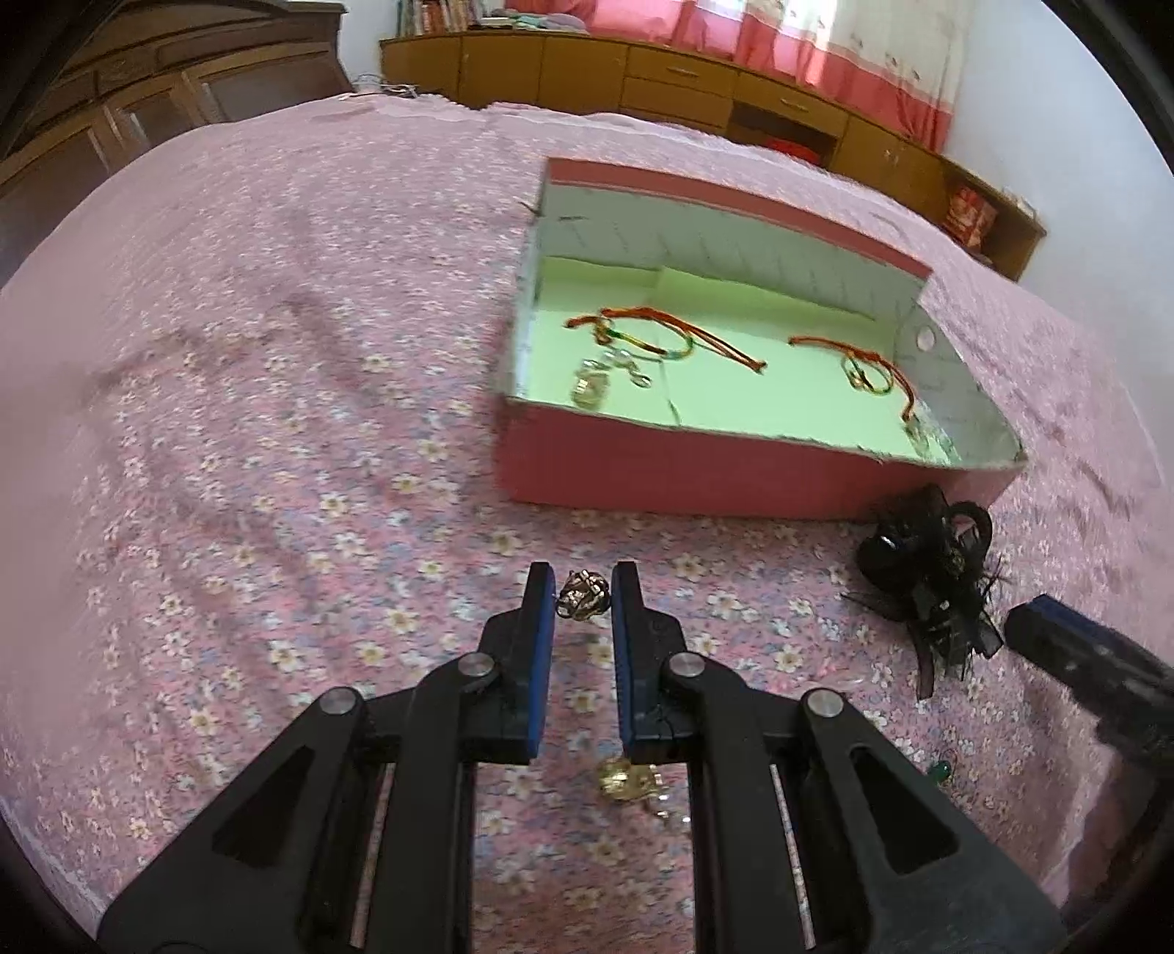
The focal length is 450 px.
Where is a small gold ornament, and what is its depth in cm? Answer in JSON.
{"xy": [582, 595], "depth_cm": 12.7}
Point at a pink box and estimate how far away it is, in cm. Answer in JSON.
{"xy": [698, 478], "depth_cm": 14.7}
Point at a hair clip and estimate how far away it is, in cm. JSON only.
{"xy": [925, 580], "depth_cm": 13.2}
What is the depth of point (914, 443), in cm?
21.8
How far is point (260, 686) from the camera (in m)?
0.105
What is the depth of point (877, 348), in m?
0.271
